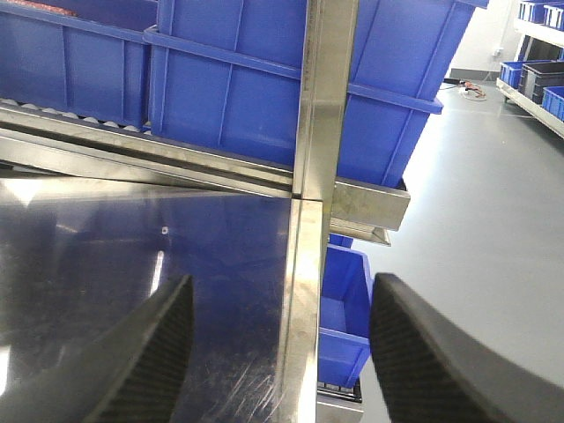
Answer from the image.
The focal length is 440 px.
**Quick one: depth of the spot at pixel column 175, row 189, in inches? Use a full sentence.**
From the viewpoint of this photo, the spot at pixel column 175, row 189 is 26.4 inches away.

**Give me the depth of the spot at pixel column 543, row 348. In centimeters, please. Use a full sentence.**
From the viewpoint of this photo, the spot at pixel column 543, row 348 is 134.7 centimeters away.

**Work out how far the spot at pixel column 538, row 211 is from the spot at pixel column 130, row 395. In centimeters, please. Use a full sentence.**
The 3D distance between the spot at pixel column 538, row 211 and the spot at pixel column 130, row 395 comes to 245.4 centimeters.

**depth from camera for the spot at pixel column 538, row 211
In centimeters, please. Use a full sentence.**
The z-distance from the camera to the spot at pixel column 538, row 211 is 215.8 centimeters.

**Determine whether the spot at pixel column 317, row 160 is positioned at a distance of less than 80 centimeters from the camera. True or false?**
True

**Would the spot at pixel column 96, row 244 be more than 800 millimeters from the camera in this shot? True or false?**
False

